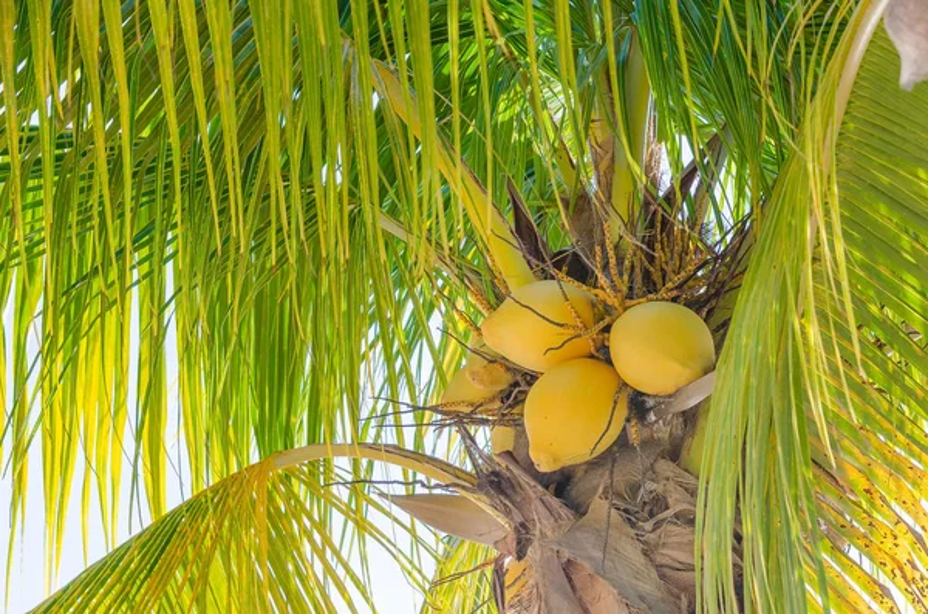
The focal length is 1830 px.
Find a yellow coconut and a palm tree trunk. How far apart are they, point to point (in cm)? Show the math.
Yellow coconut: at (574, 413), depth ≈ 335.3 cm
Palm tree trunk: at (602, 531), depth ≈ 339.6 cm
Difference across the image ≈ 22.7 cm
Depth difference = 339.6 − 335.3 = 4.3 cm
Distance = √(difference across the image² + depth difference²) = √(22.7² + 4.3²) = 23.1 cm
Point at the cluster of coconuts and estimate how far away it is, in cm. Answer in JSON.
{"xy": [577, 370], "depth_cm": 337.7}
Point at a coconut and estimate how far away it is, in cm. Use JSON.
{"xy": [540, 325], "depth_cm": 341.7}
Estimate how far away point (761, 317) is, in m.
2.811
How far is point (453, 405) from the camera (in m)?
3.644
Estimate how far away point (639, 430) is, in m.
3.427
